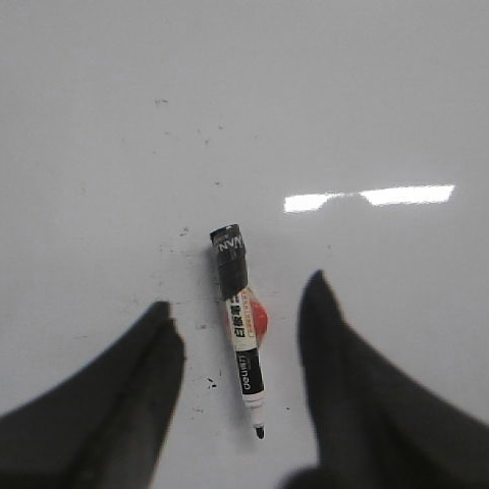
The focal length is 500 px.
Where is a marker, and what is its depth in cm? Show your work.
Pixel: (246, 313)
Edges: (228, 225), (263, 402)
Apparent span = √((263 - 228)² + (402 - 225)²) = 180 px
Physical span ≈ 11.7 cm
Distance from the camera = focal length × physical span / apparent span = 500 × 11.7 / 180 = 32.5 cm
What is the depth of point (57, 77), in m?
0.35
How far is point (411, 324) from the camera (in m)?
0.34
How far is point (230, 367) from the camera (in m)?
0.35
